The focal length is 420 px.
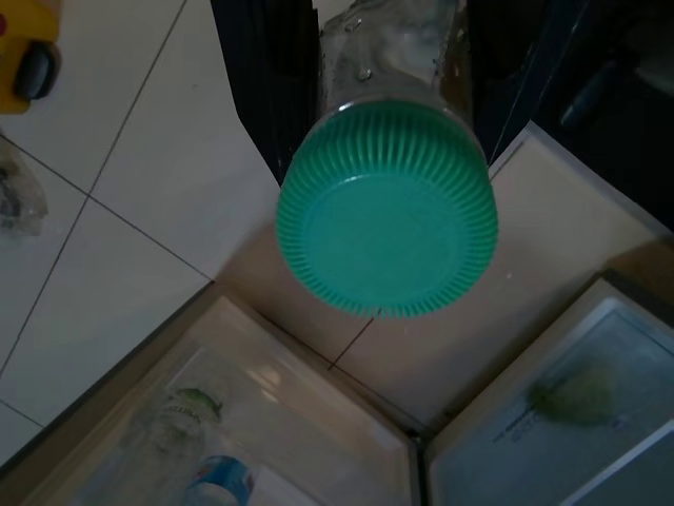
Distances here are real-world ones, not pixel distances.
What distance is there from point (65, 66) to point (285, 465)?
68.4 cm

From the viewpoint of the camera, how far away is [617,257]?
661 millimetres

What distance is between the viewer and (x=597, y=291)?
666mm

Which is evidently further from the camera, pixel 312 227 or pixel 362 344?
pixel 362 344

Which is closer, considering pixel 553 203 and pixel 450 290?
pixel 450 290

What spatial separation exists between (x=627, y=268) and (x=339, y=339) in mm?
496

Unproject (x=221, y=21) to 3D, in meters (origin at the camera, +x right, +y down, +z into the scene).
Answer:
(-0.018, -0.037, 0.064)

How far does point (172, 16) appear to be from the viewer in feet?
2.04

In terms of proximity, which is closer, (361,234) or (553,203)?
(361,234)

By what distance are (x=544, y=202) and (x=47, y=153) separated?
2.715ft

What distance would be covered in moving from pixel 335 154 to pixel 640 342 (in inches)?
26.92

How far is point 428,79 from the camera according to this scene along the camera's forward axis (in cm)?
6.7

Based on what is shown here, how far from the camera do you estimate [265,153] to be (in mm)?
81

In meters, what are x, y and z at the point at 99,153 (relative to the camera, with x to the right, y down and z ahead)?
(-0.407, -0.183, 0.703)

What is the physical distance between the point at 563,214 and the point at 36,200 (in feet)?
2.91

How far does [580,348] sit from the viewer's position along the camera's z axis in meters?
0.66

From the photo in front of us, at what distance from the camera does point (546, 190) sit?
637 mm

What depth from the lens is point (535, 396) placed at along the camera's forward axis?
69.2 cm

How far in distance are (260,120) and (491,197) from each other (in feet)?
0.14

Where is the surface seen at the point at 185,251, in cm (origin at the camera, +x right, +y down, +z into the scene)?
(-27.6, -1.7, 75.1)

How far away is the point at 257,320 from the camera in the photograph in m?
0.74
